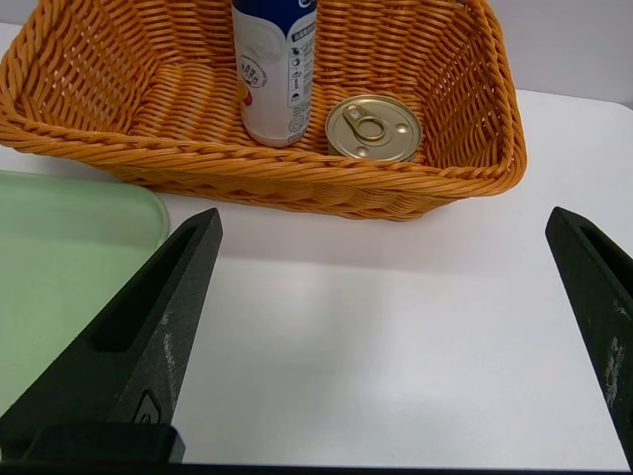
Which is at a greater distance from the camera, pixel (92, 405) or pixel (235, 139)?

pixel (235, 139)

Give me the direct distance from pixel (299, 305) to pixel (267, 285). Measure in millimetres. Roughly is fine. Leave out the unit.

26

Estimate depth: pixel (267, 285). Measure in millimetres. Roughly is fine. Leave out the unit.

292

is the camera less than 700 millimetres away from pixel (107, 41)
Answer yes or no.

yes

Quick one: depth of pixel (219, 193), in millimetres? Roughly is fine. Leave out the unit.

310

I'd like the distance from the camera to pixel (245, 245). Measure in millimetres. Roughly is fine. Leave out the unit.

308

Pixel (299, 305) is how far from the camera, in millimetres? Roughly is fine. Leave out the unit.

285

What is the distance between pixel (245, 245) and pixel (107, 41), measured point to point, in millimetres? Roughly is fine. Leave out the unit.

174

